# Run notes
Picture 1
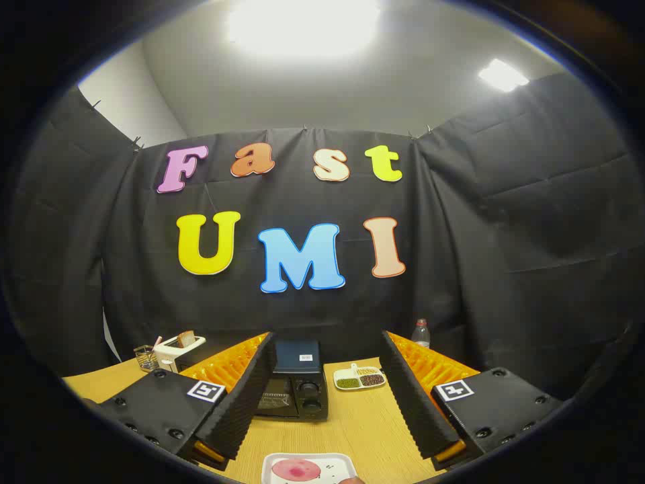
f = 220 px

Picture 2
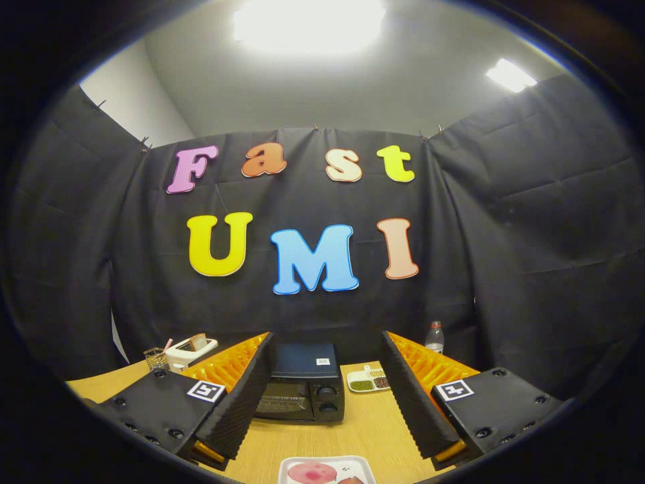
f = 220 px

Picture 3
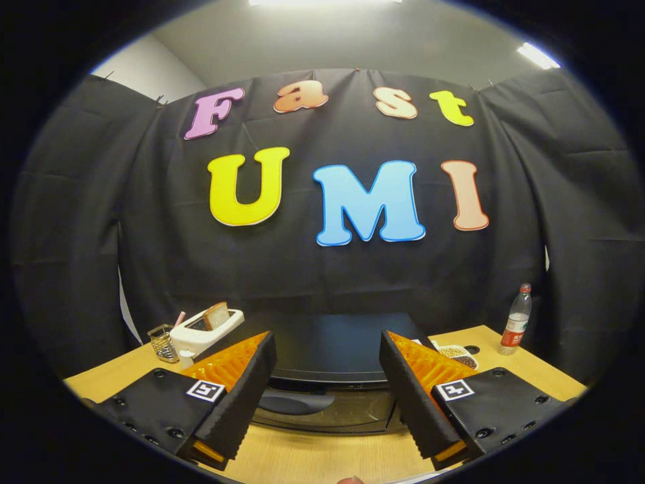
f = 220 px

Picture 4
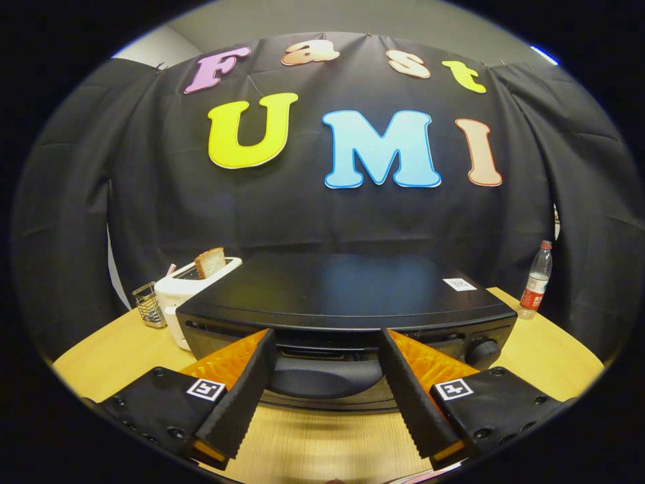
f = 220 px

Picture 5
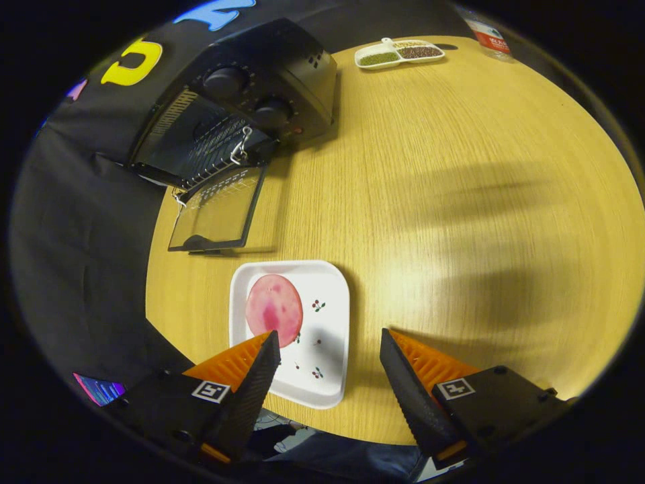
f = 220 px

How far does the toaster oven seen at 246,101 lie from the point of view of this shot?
15.8 cm

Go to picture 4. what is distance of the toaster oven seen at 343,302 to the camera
18.8 cm

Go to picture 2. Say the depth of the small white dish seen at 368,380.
52.0 cm

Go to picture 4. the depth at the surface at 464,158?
55.2 cm

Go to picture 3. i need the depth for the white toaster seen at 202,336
33.2 cm

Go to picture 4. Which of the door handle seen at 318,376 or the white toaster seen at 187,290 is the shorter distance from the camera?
the door handle

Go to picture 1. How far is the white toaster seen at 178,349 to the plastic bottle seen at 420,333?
70.0 cm

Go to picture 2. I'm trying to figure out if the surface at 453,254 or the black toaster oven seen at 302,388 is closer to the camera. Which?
the black toaster oven seen at 302,388

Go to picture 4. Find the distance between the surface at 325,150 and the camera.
57.1 cm

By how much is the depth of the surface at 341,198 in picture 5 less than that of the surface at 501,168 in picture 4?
34.9 cm

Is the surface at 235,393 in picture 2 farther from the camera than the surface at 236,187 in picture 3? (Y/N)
N

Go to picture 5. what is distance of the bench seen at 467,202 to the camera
13.6 cm

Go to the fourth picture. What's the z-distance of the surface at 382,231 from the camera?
59.0 cm

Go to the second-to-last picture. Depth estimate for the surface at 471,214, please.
57.2 cm

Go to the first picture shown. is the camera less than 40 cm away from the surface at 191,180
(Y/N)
N

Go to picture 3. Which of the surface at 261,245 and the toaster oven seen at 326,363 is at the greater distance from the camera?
the surface at 261,245

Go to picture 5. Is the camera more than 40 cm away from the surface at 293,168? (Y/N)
N

